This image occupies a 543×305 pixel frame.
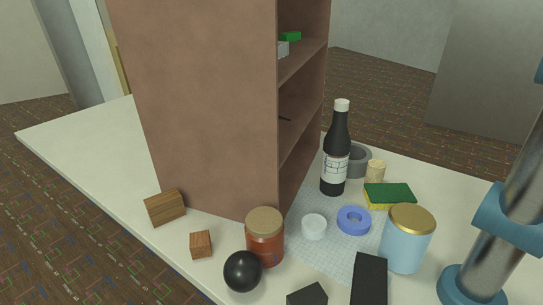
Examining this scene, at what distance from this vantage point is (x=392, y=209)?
488 millimetres

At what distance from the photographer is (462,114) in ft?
7.481

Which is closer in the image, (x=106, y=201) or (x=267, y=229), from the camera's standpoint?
(x=267, y=229)

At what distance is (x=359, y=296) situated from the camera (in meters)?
0.434

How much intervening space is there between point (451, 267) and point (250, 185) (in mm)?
371

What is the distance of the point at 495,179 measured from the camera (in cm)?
181.1

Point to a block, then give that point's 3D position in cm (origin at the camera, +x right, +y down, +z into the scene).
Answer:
(165, 207), at (-22.5, 11.6, 59.9)

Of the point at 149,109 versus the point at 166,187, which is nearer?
the point at 149,109

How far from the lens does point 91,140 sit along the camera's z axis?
937 mm

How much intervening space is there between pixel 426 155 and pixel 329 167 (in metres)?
1.725

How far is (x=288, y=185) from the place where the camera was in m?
0.708

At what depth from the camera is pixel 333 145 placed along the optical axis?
1.997 ft

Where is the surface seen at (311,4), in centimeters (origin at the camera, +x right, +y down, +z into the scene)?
(9.4, -34.7, 67.0)

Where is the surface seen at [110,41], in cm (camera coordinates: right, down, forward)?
(-116.2, -80.2, 204.9)

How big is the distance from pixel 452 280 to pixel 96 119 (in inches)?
46.38

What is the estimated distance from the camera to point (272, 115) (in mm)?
448

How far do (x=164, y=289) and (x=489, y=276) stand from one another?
3.949 ft
